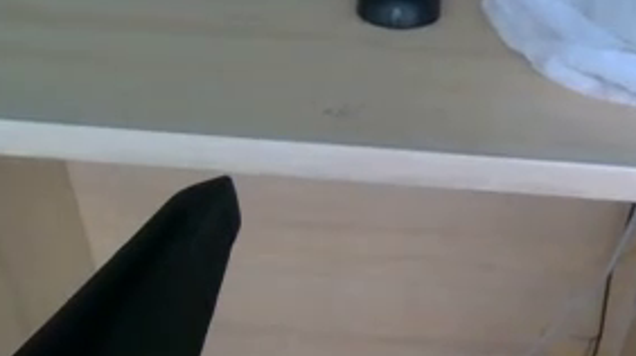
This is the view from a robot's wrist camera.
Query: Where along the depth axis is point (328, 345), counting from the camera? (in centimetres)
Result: The camera is 106.3 centimetres from point (328, 345).
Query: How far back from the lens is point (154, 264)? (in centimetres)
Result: 10.8 centimetres.
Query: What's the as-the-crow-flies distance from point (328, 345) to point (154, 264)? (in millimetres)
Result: About 983 millimetres, straight-line.
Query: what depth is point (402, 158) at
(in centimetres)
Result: The depth is 32.4 centimetres.
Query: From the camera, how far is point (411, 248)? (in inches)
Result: That's 36.7 inches.
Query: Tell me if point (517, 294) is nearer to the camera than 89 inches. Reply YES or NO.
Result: YES.
